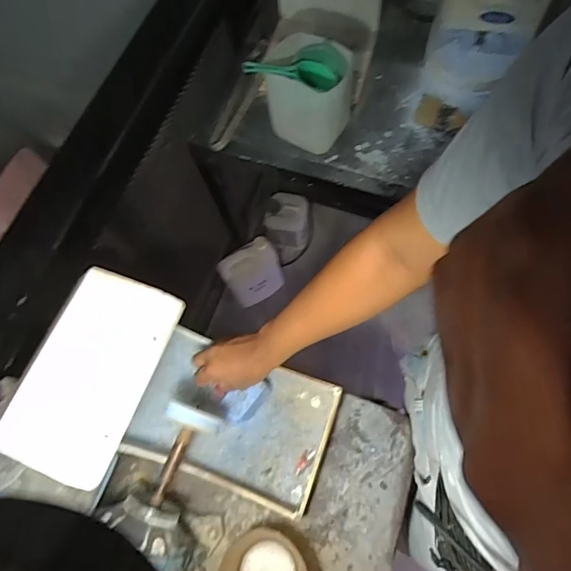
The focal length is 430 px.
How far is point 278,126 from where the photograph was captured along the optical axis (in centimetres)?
81.9

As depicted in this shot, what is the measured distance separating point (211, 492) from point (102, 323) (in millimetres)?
386

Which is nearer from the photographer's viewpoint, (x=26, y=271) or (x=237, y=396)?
(x=237, y=396)

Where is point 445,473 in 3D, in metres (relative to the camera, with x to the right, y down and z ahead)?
(0.152, 0.177, 0.417)

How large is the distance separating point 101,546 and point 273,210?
4.222 feet

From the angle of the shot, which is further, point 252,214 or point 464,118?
point 252,214

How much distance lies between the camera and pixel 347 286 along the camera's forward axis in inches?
19.85

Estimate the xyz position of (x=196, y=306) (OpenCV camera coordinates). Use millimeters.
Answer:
(-326, 74, 1621)

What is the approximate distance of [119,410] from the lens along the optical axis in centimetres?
43.2

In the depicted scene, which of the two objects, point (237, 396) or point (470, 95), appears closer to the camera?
point (237, 396)

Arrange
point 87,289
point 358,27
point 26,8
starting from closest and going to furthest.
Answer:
point 87,289, point 358,27, point 26,8

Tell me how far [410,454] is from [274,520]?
0.23m

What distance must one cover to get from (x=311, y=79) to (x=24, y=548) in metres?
0.82

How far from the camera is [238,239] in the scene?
1405 millimetres

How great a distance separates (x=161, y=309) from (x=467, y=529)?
0.36 meters

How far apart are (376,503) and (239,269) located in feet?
2.67

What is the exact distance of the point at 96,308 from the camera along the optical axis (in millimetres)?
443

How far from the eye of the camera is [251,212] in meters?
1.38

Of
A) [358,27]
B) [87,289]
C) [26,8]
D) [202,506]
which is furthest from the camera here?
[26,8]

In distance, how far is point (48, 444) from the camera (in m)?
0.41

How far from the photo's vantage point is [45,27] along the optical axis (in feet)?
4.59

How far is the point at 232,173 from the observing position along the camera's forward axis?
3.416 ft

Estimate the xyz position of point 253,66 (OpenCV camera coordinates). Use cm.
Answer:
(-5.7, -39.7, 76.1)
